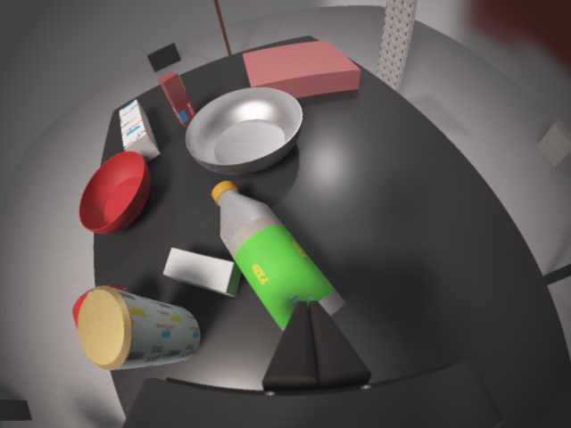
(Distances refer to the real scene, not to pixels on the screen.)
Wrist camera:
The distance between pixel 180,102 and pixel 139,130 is 8.6 centimeters.
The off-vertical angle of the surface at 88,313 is 90°.
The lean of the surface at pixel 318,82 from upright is 0°.
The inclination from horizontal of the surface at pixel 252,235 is 4°.
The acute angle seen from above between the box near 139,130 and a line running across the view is 55°.
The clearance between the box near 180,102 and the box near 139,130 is 6.0 centimeters.
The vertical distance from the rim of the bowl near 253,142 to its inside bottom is 4.6 centimeters.
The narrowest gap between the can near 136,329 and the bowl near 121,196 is 12.3 centimeters.
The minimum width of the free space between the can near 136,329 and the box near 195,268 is 3.0 centimeters.
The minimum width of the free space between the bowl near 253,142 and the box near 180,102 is 5.6 centimeters.
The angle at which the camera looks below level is 62°.
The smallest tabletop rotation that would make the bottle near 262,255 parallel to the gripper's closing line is 55°.
